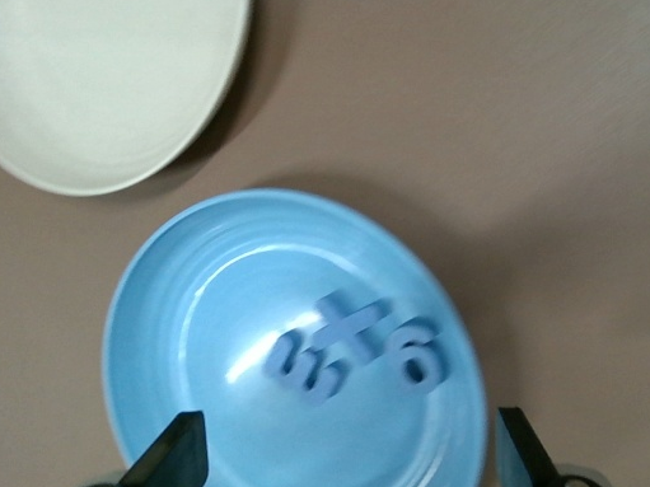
(1) For the fingers to point straight at the blue plate at <154, 299>, how much horizontal and vertical travel is needed?
Solution: About 11.1 centimeters left and 1.5 centimeters up.
(2) For the fingers to point straight at the beige plate at <103, 45>, how much horizontal and vertical travel is needed?
Solution: About 14.1 centimeters left and 15.2 centimeters up.
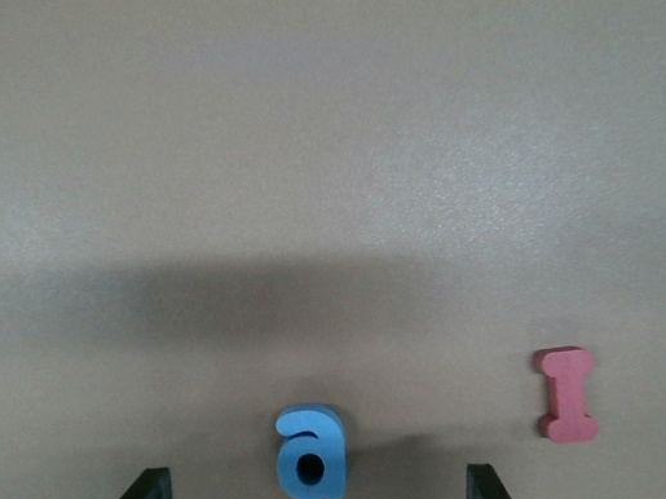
(3) For the fingers to point straight at the red letter at <565, 393>, how much horizontal and vertical travel is needed?
Solution: About 8.3 centimeters right and 2.4 centimeters up.
